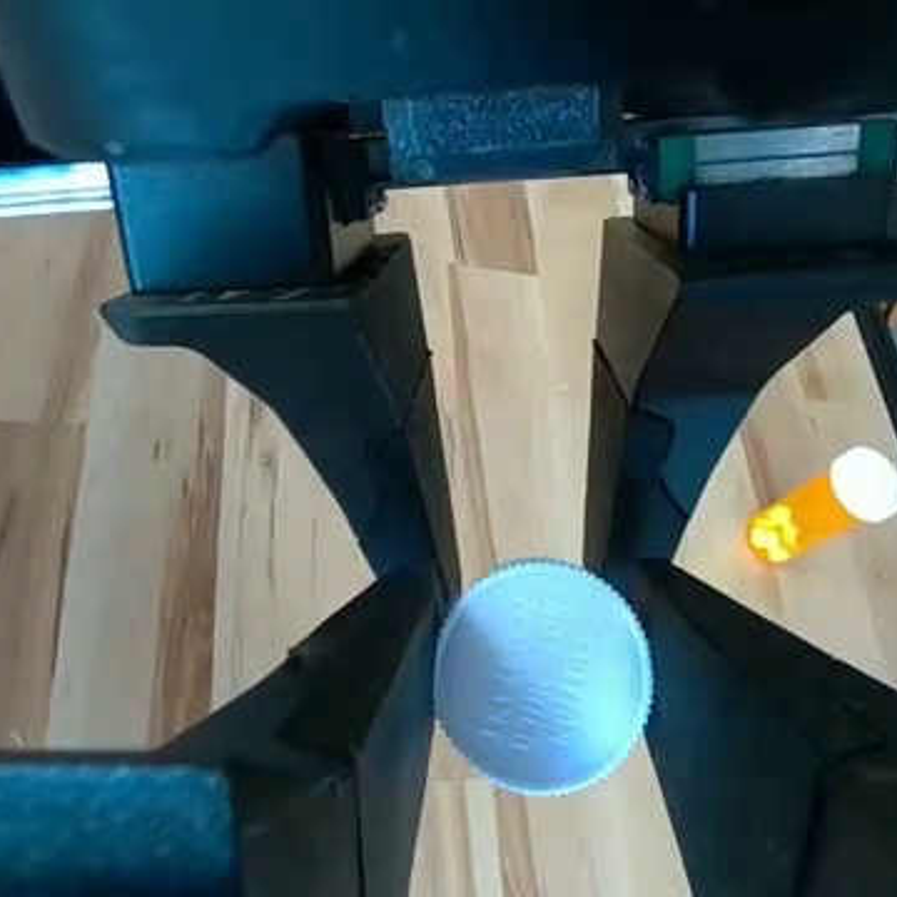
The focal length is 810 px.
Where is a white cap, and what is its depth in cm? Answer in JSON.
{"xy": [544, 659], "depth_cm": 9.1}
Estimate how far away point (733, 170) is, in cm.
9.4
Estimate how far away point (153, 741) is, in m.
0.237
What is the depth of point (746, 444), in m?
0.366
